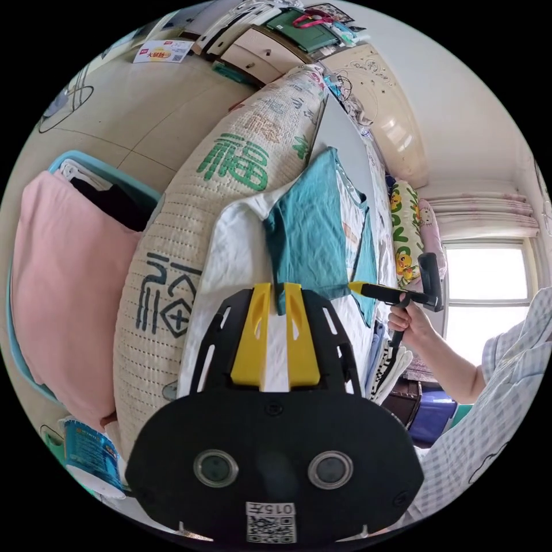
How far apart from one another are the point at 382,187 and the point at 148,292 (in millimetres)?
1825

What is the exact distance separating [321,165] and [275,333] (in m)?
0.391

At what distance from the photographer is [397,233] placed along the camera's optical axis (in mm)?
1322

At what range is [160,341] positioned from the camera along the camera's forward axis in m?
0.143

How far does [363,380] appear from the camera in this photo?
548mm

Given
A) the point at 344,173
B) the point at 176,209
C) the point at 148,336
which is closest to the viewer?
the point at 148,336

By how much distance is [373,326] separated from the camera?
0.607 meters

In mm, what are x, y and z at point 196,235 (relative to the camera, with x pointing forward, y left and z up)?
(172, 95, 54)

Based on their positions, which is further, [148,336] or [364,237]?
[364,237]

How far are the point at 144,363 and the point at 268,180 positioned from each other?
1.026 ft

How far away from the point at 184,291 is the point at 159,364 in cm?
9.1

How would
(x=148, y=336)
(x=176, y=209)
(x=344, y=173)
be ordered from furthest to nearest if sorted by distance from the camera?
(x=344, y=173), (x=176, y=209), (x=148, y=336)

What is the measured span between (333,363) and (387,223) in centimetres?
145.3

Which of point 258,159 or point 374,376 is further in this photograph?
point 374,376

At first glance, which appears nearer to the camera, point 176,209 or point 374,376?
point 176,209

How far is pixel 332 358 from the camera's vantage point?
2.66 inches

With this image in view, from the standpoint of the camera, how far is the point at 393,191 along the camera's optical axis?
1419 millimetres

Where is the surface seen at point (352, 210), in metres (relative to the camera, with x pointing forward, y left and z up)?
(0.451, -0.240, 0.227)

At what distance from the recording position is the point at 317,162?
0.315 m

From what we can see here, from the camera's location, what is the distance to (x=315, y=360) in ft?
0.222

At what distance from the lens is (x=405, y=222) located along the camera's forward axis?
129.5 cm

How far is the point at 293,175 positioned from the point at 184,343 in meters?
0.351

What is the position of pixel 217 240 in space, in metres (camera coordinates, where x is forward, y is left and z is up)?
(0.180, 0.071, 0.049)
